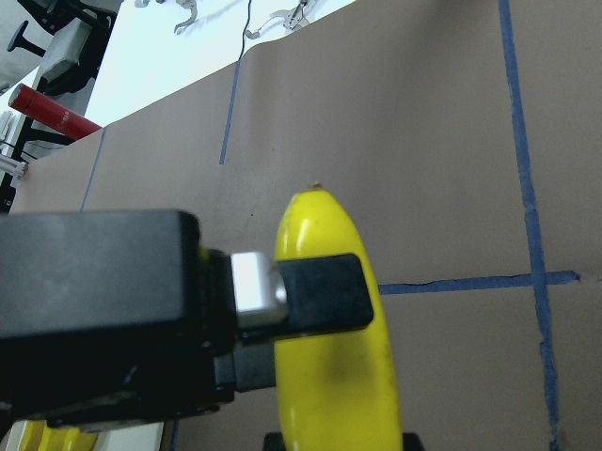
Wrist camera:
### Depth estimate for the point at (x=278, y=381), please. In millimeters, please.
136 mm

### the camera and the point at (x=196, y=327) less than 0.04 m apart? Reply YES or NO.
NO

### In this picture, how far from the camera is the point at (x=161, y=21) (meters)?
1.203 m

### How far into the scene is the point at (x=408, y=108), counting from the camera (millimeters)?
472 mm

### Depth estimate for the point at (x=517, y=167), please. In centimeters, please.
37.9 cm

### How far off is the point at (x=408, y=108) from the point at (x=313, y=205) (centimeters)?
35.8 cm

